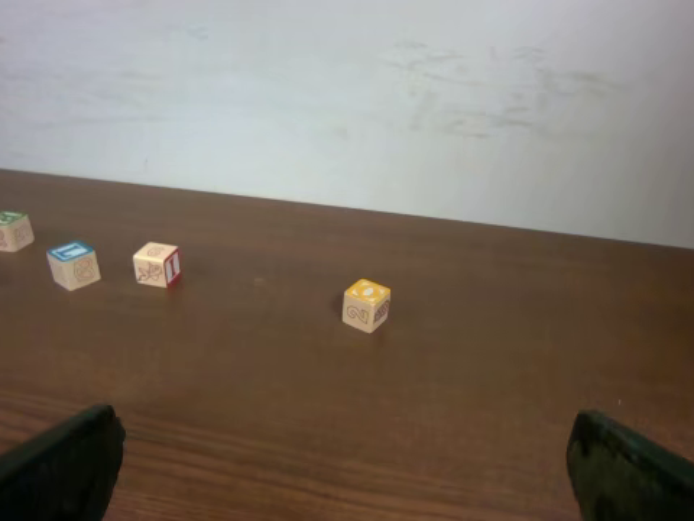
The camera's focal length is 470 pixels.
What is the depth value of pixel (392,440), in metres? Estimated at 0.305 m.
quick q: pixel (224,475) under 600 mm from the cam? Yes.
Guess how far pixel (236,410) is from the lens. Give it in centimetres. 31.7 cm from the camera.
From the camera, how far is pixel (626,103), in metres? I'd estimate 0.532 m.
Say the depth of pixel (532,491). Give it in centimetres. Somewhere near 28.1 cm.
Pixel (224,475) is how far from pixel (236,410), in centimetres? It comes to 5.0 cm.
